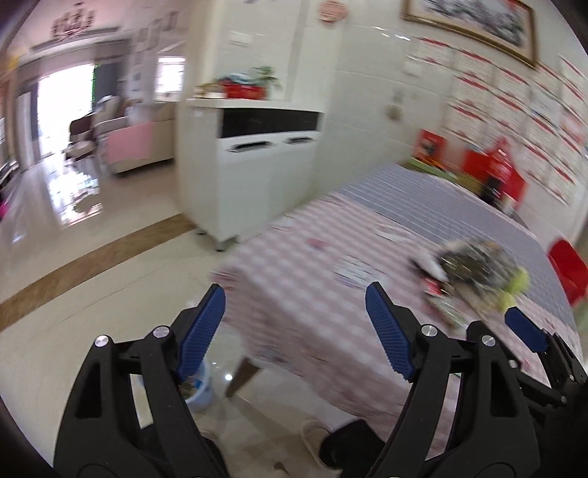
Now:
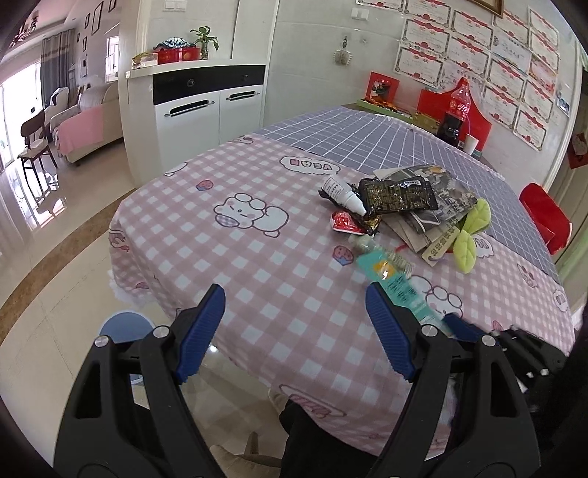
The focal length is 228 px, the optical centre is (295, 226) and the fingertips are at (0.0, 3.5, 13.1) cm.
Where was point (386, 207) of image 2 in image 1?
[458, 276]
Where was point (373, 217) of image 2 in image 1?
[449, 284]
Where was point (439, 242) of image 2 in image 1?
[489, 301]
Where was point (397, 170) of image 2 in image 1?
[462, 244]
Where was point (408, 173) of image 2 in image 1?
[471, 247]
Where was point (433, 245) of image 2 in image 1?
[485, 303]
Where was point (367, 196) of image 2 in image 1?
[445, 267]
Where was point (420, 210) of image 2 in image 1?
[480, 278]
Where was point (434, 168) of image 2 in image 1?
[489, 242]
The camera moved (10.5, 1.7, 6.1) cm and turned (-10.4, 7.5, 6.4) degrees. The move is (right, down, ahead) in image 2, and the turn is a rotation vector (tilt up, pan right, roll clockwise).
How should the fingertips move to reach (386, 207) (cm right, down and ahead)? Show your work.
Same point in image 1: (458, 276)
Lens distortion: too large to triangulate
Depth ≈ 24.4 cm
Right of the camera ≈ 10.3 cm
Down from the camera ≈ -2.2 cm
From the fingertips = (right, down, depth) - fingertips = (10.3, -2.2, 24.4) - (0.0, 3.5, 13.1) = (10.3, -5.7, 11.3) cm
Is that point where the fingertips would close? no
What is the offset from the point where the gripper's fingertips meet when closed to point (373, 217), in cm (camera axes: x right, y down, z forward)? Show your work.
Same point in image 1: (449, 284)
Lens distortion: too large to triangulate
Depth ≈ 24.9 cm
Right of the camera ≈ 8.9 cm
Down from the camera ≈ -1.1 cm
From the fingertips = (right, down, depth) - fingertips = (8.9, -1.1, 24.9) - (0.0, 3.5, 13.1) = (8.9, -4.6, 11.8) cm
Is that point where the fingertips would close? no
